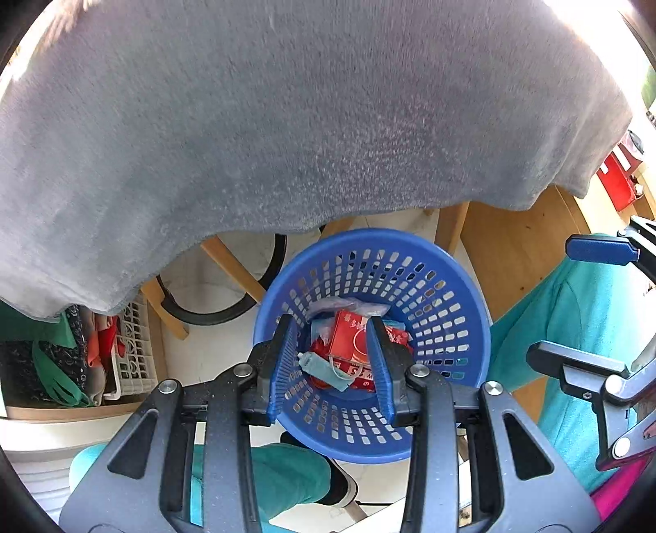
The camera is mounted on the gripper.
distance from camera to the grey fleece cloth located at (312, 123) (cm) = 9.5
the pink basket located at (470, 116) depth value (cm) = not in the image
